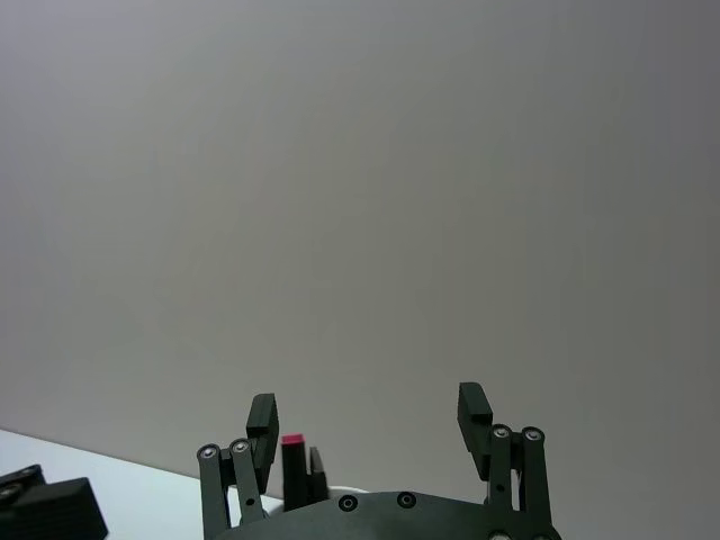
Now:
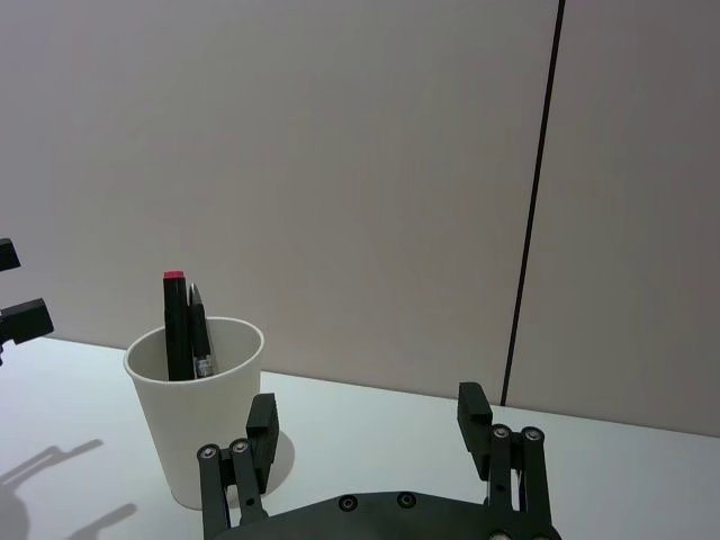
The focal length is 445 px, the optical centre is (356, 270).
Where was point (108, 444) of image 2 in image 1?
out of view
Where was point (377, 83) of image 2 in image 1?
[523, 193]
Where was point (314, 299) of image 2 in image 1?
[458, 445]
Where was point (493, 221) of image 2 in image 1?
[704, 351]
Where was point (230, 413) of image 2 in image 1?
out of view
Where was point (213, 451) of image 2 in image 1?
on the gripper
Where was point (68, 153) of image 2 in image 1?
[197, 288]
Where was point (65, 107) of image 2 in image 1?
[196, 245]
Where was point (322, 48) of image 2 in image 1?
[453, 163]
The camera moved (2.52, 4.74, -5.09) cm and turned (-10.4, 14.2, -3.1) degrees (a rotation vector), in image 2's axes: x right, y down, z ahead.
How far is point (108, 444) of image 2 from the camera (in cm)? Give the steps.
Match in image 1: out of view, so can't triangulate
Depth by eye ≈ 37.5 cm
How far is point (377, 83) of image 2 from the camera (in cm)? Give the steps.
Match in image 1: (523, 193)
Lens distortion: small
Corrected for the turn = (523, 193) rotated by (10.4, -14.2, 3.1) degrees = (416, 120)
Disparity in x = 416 - 377 = 39 px
Pixels from centre = 416 - 356 = 60 px
Depth = (focal length × move right - pixels from centre × move ahead) / disparity = (445 × 2.52 - 60 × (-5.09)) / 39 = (1121.4 - (-305.4)) / 39 = 1426.8 / 39 = 36.6 cm
